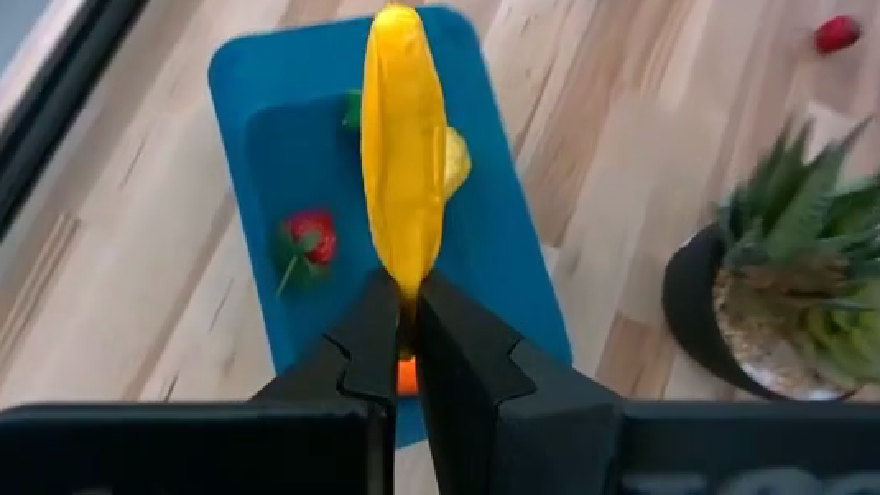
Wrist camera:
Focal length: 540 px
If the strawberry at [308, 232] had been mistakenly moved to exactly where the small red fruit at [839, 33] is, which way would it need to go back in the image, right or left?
Left.

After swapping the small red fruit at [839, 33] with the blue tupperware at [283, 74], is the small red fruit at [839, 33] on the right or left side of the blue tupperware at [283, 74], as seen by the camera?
Left.

